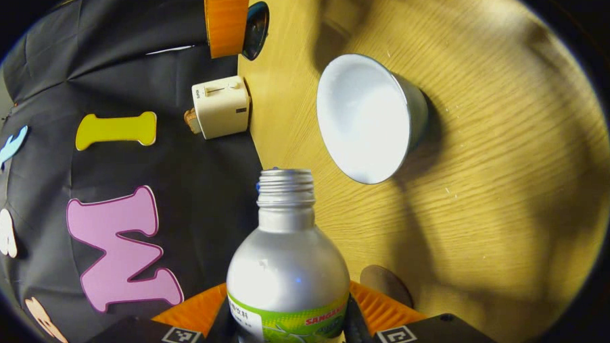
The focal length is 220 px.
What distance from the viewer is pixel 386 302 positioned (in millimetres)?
93

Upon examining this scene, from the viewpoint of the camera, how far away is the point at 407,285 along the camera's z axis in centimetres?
19.0

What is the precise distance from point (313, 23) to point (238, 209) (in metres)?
0.517

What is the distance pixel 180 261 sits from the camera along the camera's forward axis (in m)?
0.409

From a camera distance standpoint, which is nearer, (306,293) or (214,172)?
(306,293)

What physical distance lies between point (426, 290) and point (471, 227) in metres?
0.101

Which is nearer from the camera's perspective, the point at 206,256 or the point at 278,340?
the point at 278,340

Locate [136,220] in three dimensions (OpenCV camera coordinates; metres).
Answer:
(-0.414, 0.132, 0.401)

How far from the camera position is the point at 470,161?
114 mm

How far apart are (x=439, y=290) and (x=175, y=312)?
21.4 centimetres

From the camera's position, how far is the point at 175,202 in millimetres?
483

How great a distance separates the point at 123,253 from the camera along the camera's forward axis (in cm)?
34.3

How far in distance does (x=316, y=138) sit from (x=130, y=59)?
878mm

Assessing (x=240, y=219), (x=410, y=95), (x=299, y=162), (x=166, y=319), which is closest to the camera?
(x=166, y=319)

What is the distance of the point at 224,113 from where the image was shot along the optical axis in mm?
570

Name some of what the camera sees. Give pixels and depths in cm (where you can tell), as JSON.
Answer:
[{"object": "teacup", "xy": [371, 115]}, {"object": "lid", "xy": [255, 30]}, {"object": "cream toaster", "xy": [220, 107], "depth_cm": 54.2}, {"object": "round brown coaster", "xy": [387, 284], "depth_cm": 21.2}, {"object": "silver water bottle", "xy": [287, 267]}]

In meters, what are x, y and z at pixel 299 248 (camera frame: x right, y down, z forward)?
(-0.002, 0.038, 0.089)

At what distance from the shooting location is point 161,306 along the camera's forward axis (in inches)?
12.59
